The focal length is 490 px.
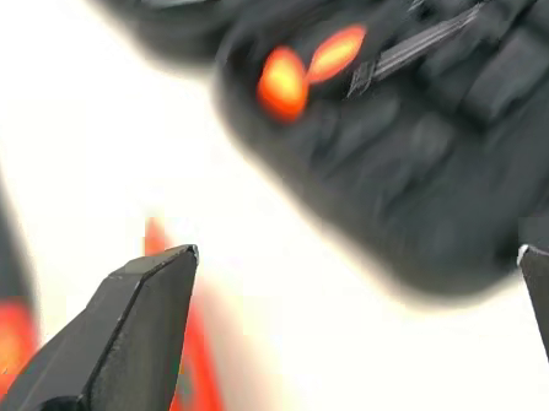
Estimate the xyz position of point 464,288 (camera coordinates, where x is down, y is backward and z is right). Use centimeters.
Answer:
(2.6, -14.8, 6.0)

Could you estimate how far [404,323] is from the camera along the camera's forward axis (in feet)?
0.51

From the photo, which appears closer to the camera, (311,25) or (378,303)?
(378,303)

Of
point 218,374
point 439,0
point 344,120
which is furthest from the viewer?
point 439,0

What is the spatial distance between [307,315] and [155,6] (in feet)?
0.45

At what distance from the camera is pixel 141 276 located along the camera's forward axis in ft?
0.26

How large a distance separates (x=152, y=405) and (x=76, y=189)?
0.12 m

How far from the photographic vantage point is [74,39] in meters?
0.22

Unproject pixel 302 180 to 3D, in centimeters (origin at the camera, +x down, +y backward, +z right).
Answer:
(-0.8, -16.1, 0.9)

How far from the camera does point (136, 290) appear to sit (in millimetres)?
75

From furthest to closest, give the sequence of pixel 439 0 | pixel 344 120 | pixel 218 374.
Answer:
pixel 439 0 > pixel 344 120 > pixel 218 374

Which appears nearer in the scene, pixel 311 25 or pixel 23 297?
pixel 23 297

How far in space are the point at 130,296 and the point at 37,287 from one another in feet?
0.35

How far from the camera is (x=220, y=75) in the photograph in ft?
0.59

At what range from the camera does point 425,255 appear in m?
0.15

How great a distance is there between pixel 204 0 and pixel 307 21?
0.141 ft

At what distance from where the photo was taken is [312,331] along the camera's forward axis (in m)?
0.15

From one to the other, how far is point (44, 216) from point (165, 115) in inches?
2.31

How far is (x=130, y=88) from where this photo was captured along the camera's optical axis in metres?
0.21

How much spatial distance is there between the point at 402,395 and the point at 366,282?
0.04m

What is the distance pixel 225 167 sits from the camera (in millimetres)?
188

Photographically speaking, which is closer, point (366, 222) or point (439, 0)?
point (366, 222)

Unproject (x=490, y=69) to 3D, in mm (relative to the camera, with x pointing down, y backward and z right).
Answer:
(-57, -198, 90)
